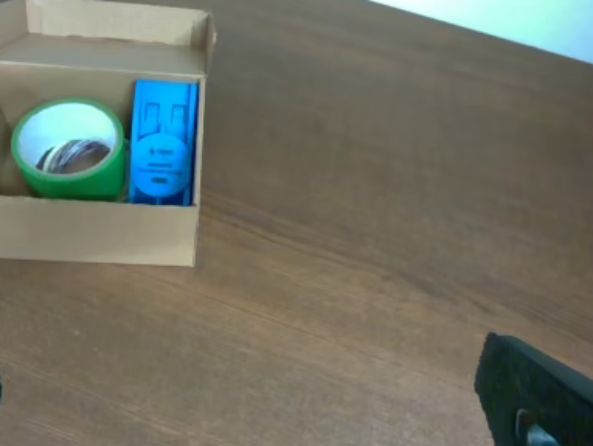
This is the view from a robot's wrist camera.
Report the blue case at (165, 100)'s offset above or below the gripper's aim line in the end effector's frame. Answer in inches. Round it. 2in down.
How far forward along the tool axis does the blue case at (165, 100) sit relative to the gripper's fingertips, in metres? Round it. 0.35m.
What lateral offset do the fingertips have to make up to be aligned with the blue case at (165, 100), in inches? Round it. 3in left.
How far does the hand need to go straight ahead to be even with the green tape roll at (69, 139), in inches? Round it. 14in.
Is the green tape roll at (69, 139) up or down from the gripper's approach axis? Down.
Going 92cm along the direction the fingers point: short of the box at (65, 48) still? No.
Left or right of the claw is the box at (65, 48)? Left.
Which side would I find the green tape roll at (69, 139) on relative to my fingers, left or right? Left.
